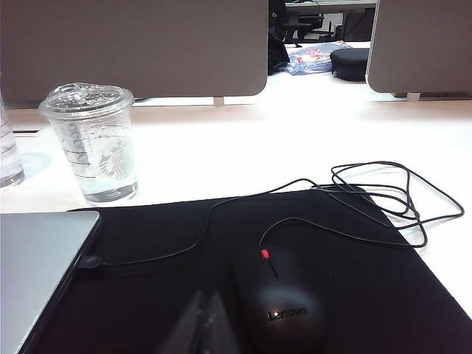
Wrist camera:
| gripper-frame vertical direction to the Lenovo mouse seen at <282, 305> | Down. |
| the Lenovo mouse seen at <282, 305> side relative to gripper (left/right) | Right. |
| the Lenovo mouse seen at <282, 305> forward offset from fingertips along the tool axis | 9 centimeters. |
